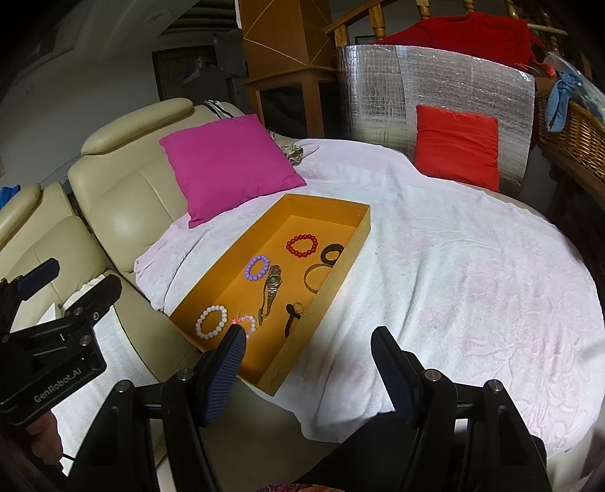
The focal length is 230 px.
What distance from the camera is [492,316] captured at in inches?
10.85

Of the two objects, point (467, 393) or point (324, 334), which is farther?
point (324, 334)

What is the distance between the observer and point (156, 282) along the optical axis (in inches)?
19.62

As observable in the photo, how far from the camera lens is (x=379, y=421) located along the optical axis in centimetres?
25.5

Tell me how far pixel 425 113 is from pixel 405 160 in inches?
14.51

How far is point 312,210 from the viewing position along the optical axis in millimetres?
501

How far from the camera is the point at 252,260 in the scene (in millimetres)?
447

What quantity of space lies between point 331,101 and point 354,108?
0.426 feet

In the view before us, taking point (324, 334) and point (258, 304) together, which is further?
point (258, 304)

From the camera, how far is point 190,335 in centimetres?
35.0

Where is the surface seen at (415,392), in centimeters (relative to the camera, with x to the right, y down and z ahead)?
(3.8, 4.4, 6.7)

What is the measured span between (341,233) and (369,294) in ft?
0.518

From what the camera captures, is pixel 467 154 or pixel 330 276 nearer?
pixel 330 276

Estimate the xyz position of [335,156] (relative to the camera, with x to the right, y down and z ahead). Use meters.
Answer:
(0.106, -0.404, 0.781)

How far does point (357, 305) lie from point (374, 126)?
108.1cm

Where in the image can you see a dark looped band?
(292,316)

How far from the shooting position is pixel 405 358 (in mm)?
86

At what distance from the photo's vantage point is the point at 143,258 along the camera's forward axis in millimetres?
565
